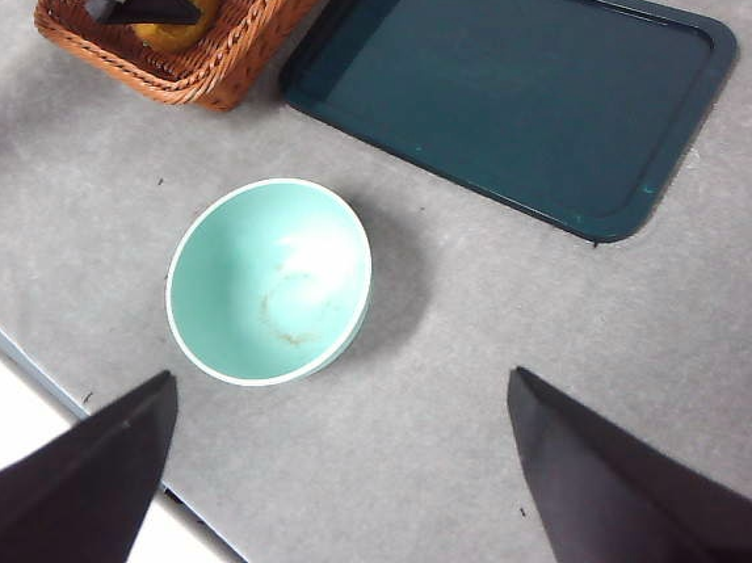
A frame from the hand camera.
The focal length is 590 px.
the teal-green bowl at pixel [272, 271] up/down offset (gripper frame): 0.08 metres down
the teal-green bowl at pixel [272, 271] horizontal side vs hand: left
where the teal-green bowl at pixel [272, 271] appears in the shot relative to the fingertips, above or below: above
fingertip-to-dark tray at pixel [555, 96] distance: 0.31 metres
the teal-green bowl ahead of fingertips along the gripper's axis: 0.25 metres
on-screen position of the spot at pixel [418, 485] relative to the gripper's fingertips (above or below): below
